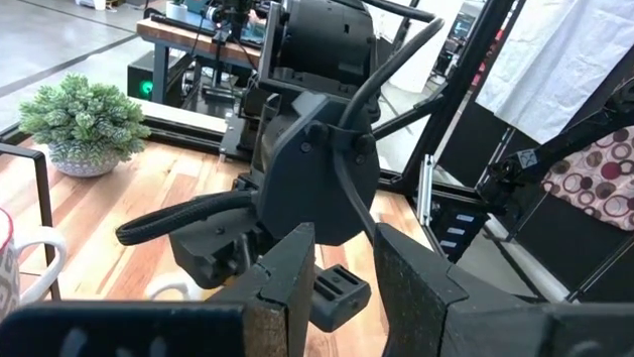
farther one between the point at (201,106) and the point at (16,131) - the point at (201,106)
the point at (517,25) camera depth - 2.67 meters
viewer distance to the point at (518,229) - 2.58 meters
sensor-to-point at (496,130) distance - 2.80 meters
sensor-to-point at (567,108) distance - 2.23 meters
